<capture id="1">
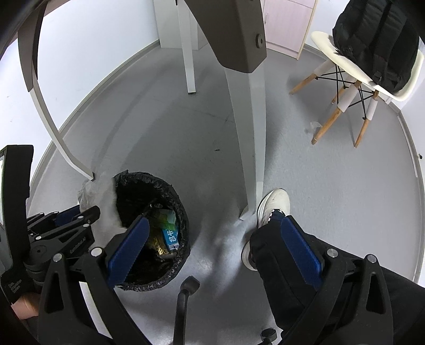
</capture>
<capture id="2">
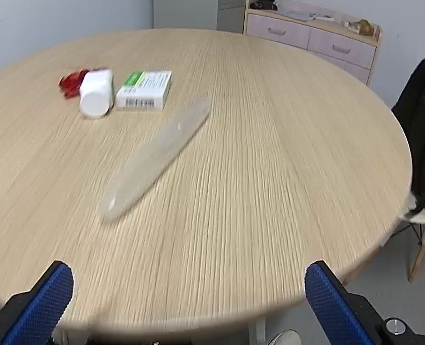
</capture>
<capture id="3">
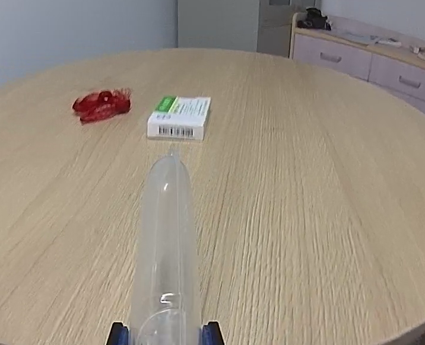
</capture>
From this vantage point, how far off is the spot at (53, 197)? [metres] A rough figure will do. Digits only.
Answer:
0.29
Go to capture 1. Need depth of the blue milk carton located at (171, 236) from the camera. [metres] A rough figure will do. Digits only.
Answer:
0.44
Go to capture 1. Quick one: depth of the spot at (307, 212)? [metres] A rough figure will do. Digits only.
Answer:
0.56
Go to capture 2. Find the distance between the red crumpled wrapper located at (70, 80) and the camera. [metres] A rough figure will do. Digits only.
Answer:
0.39
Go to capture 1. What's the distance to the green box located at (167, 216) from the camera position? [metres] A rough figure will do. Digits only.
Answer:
0.45
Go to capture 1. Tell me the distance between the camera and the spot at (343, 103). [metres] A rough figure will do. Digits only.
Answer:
0.49
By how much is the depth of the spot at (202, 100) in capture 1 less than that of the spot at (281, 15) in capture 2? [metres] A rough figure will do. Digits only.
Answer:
0.69
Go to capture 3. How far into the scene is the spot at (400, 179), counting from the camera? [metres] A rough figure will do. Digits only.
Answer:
0.36
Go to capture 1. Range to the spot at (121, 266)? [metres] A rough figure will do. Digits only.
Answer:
0.07
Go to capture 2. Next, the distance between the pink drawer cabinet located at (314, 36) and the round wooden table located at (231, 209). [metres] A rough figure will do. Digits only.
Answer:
1.54
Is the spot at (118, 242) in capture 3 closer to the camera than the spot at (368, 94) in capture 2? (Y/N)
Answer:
Y
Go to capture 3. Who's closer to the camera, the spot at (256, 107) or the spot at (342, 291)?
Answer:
spot at (342, 291)
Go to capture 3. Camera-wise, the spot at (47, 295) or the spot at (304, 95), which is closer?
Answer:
spot at (47, 295)
